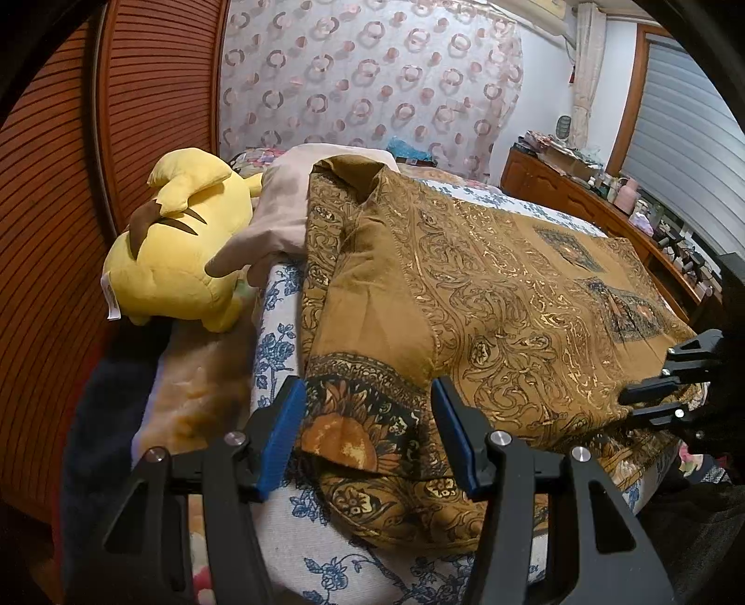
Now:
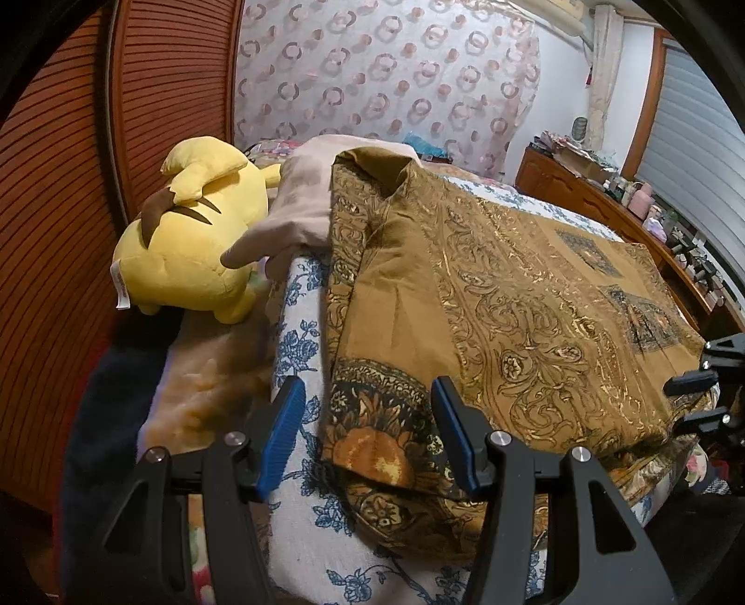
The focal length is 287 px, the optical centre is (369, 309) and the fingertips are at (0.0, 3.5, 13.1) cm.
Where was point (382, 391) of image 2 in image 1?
[349, 379]
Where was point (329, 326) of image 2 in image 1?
[304, 328]
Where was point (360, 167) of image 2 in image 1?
[336, 175]
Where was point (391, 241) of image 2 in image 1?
[363, 245]
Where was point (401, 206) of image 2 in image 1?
[373, 212]
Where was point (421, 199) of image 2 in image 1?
[393, 204]
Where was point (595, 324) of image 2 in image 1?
[566, 316]
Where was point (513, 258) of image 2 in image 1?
[488, 257]
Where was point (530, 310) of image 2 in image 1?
[503, 299]
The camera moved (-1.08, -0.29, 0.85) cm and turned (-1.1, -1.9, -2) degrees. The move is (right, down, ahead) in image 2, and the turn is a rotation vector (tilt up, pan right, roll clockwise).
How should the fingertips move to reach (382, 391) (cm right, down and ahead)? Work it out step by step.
In image 1: (349, 379)
Lens distortion: small
With the camera's turn undone = (349, 379) rotated by (1.1, 1.9, 2) degrees = (356, 372)
Disparity in x = 356 - 382 = -26 px
Pixels from centre = 356 - 369 = -13 px
Depth = (focal length * move right - pixels from centre * move ahead) / disparity = (287 * (-1.08) - (-13) * 0.85) / (-26) = (-309.96 - (-11.05)) / (-26) = -298.91 / (-26) = 11.5 cm
Right of the camera = (x - centre x) * depth / focal length = (382 - 369) * 11.5 / 287 = 0.5 cm
Down from the camera = (y - centre y) * depth / focal length = (391 - 309) * 11.5 / 287 = 3.3 cm
From the fingertips = (right, down, depth) - fingertips = (0.5, 3.3, 11.5) - (0.0, 3.5, 13.1) = (0.5, -0.2, -1.6) cm
Between the fingers? yes
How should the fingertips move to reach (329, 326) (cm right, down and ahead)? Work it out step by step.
In image 1: (304, 328)
Lens distortion: too large to triangulate
Depth by eye ≈ 15.2 cm
Right of the camera = (x - centre x) * depth / focal length = (329 - 369) * 15.2 / 287 = -2.1 cm
Down from the camera = (y - centre y) * depth / focal length = (326 - 309) * 15.2 / 287 = 0.9 cm
From the fingertips = (right, down, depth) - fingertips = (-2.1, 0.9, 15.2) - (0.0, 3.5, 13.1) = (-2.1, -2.6, 2.1) cm
Between the fingers? no
